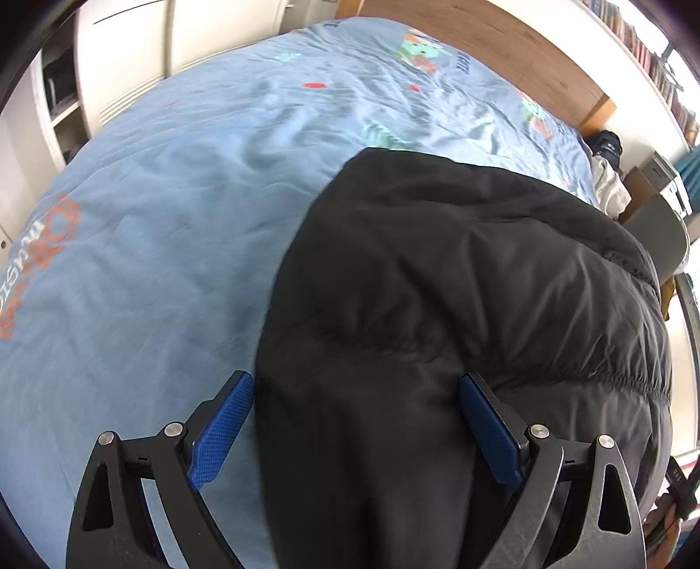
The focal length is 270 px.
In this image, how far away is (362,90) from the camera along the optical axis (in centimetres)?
39.8

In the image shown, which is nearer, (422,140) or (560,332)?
(560,332)

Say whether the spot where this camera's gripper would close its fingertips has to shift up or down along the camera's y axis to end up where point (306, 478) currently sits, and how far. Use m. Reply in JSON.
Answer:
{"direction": "down", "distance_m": 0.034}

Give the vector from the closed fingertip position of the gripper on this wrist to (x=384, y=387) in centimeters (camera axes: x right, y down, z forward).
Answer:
(1.1, -0.1, -3.4)

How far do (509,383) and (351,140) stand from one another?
308 mm

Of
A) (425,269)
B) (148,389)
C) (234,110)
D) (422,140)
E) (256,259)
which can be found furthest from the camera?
(422,140)

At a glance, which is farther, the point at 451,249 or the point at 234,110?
the point at 234,110

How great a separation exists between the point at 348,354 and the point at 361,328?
1.2 centimetres

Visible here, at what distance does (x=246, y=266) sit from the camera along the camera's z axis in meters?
0.188

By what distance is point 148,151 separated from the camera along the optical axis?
0.211 meters

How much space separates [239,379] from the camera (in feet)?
0.333

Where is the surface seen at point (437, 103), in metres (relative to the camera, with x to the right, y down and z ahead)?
(0.195, -0.460, 0.489)

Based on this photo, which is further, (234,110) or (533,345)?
(234,110)

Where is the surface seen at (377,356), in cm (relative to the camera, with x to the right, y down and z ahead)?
(0.9, 2.3, 10.5)

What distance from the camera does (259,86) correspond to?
0.326 meters

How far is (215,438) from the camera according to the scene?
0.071m

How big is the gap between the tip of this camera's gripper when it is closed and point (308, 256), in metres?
0.061

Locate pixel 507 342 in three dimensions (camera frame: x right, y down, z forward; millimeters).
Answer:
(65, 19, 100)

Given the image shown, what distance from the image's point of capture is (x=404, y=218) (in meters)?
0.132

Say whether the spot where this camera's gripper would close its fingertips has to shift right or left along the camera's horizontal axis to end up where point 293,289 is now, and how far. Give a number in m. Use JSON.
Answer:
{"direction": "left", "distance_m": 0.029}

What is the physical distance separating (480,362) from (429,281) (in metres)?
0.042

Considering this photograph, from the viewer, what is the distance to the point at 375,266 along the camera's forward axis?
117mm

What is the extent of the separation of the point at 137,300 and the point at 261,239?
11.4 centimetres

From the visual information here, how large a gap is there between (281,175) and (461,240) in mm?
190

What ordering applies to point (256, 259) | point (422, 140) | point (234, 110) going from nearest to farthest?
point (256, 259), point (234, 110), point (422, 140)

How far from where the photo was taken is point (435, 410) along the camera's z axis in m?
0.094

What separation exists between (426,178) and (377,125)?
0.768 ft
